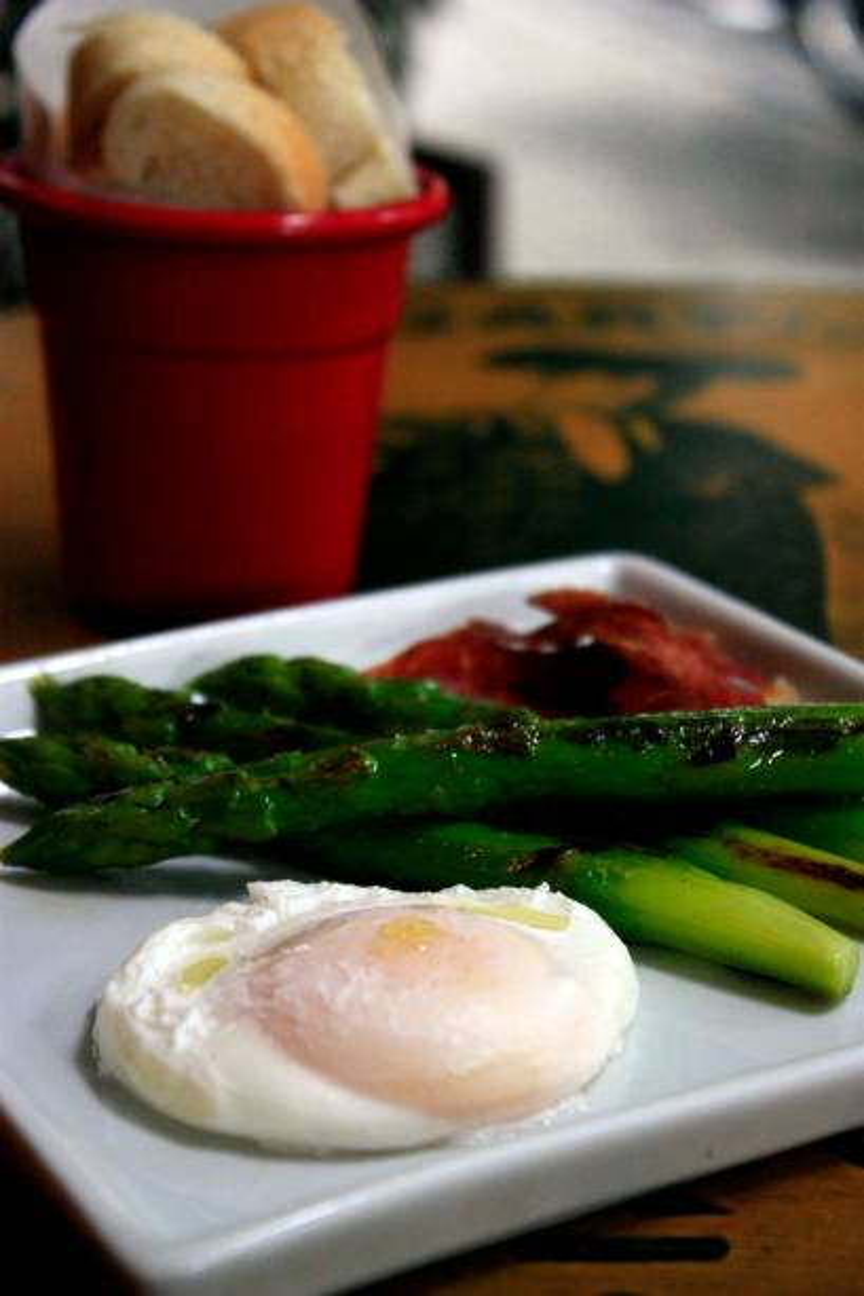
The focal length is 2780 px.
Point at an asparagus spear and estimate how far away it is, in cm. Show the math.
Pixel: (607, 891)
Opposite edges: (307, 840), (856, 954)
Apparent size = √((856 - 307)² + (954 - 840)²) = 561 px
Actual size ≈ 9.7 cm
Distance from the camera = focal length · actual size / apparent size = 2780 · 9.7 / 561 = 48.1 cm
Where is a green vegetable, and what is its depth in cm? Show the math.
Pixel: (167, 717)
Opposite edges: (36, 700), (345, 738)
Apparent size = √((345 - 36)² + (738 - 700)²) = 311 px
Actual size ≈ 6.3 cm
Distance from the camera = focal length · actual size / apparent size = 2780 · 6.3 / 311 = 56.3 cm
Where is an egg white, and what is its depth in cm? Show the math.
Pixel: (292, 1094)
Opposite edges: (98, 1043), (634, 979)
Apparent size = √((634 - 98)² + (1043 - 979)²) = 540 px
Actual size ≈ 8.5 cm
Distance from the camera = focal length · actual size / apparent size = 2780 · 8.5 / 540 = 43.8 cm
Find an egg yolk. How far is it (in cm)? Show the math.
Pixel: (423, 1011)
Opposite edges: (233, 977), (575, 1037)
Apparent size = √((575 - 233)² + (1037 - 977)²) = 347 px
Actual size ≈ 5.4 cm
Distance from the camera = focal length · actual size / apparent size = 2780 · 5.4 / 347 = 43.3 cm
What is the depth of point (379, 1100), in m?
0.420
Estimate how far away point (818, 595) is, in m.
0.703
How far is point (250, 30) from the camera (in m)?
0.625
